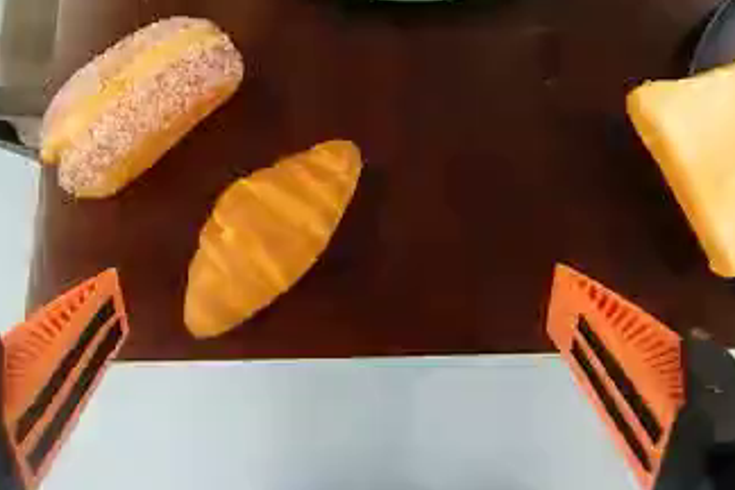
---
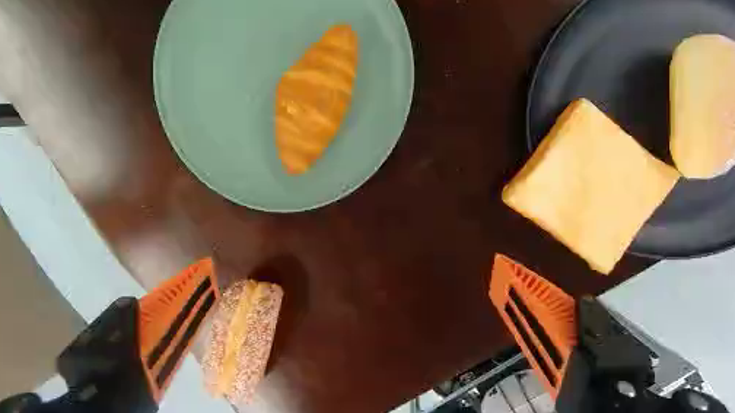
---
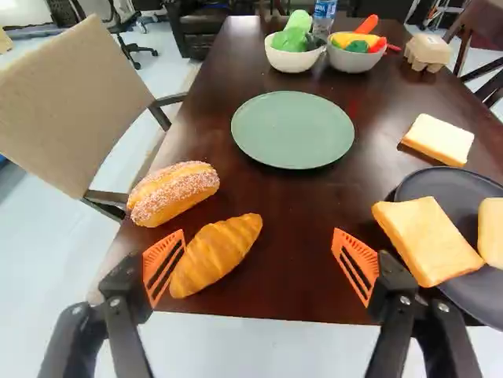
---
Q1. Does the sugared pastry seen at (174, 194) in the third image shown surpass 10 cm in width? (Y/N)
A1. N

